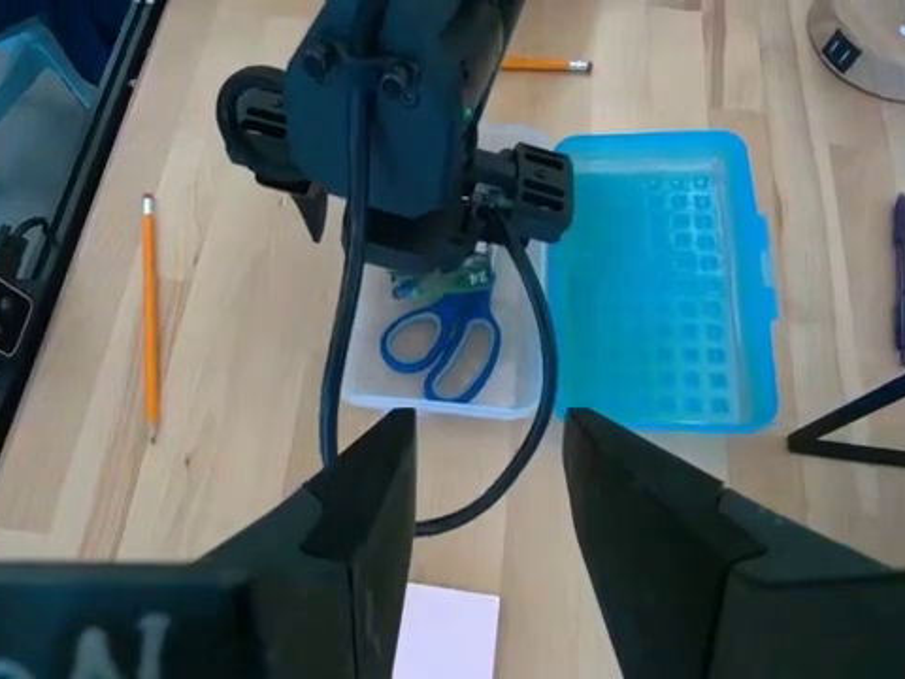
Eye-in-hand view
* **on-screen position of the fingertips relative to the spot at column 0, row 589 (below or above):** above
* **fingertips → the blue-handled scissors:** 32 cm
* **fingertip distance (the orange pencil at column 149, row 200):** 44 cm
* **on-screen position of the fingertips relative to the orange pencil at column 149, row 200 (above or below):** below
